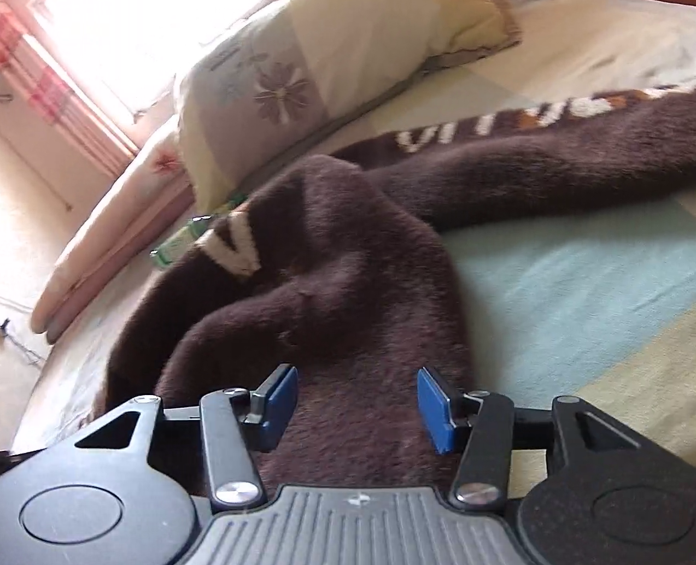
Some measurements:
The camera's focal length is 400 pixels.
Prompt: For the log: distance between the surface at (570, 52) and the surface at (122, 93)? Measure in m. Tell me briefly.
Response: The real-world distance between the surface at (570, 52) and the surface at (122, 93) is approximately 2.95 metres.

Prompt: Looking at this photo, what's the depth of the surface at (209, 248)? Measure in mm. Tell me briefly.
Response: The surface at (209, 248) is at a depth of 416 millimetres.

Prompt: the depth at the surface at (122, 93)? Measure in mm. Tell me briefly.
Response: The distance from the camera to the surface at (122, 93) is 2365 millimetres.

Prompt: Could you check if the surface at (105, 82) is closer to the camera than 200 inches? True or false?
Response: true

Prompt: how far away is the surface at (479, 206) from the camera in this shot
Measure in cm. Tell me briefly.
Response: The estimated depth of the surface at (479, 206) from the camera is 26 centimetres.

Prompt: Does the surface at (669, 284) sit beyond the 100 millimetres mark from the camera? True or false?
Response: true

